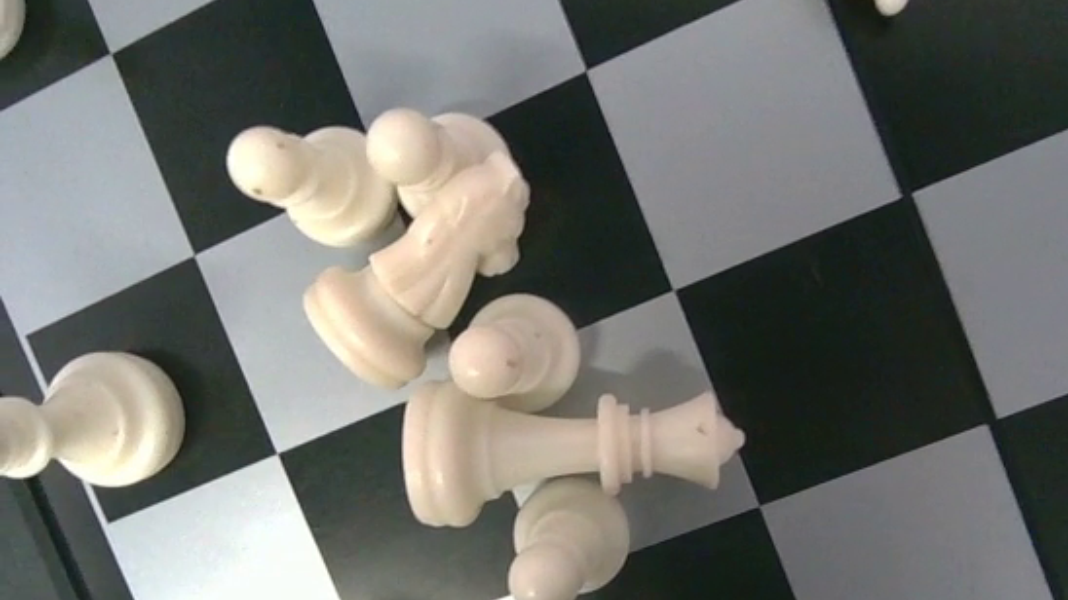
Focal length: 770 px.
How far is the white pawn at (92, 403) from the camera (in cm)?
11.2
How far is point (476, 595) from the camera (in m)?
0.110
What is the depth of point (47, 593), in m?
0.120
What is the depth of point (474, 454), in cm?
9.2
